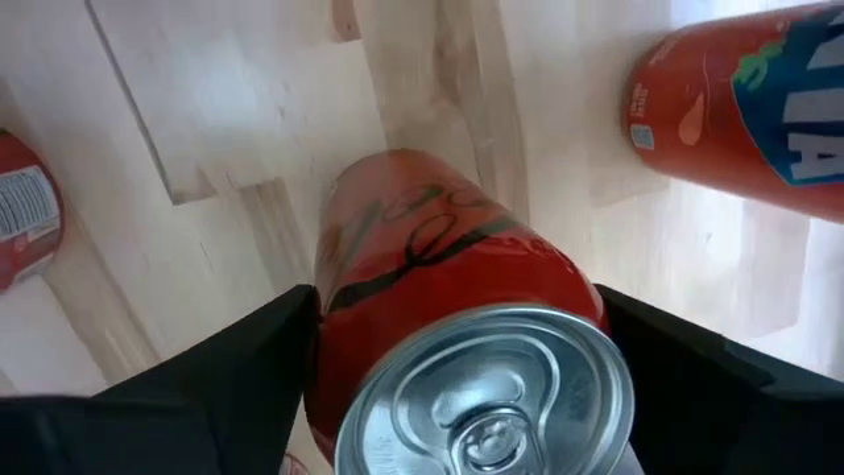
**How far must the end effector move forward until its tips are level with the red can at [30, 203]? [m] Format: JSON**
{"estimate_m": 0.034}

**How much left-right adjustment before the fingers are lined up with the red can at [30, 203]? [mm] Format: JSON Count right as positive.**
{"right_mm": -135}

